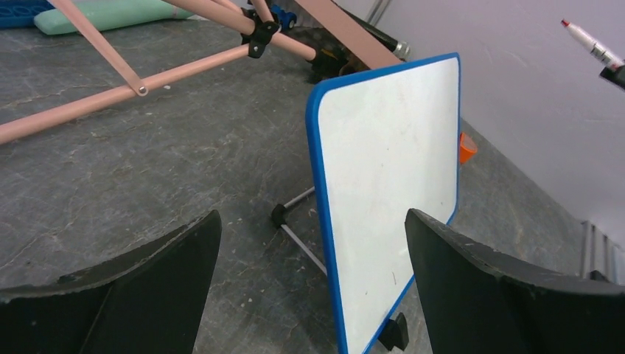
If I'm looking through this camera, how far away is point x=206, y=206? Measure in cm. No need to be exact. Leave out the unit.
30
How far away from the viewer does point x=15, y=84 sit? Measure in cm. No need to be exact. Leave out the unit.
29
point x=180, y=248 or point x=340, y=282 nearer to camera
point x=180, y=248
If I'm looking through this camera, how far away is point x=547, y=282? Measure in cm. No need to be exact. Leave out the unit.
7
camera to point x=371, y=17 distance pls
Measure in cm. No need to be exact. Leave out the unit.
87
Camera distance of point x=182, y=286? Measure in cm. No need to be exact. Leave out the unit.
10
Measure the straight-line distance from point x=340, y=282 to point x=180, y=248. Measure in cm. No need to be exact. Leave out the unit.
13
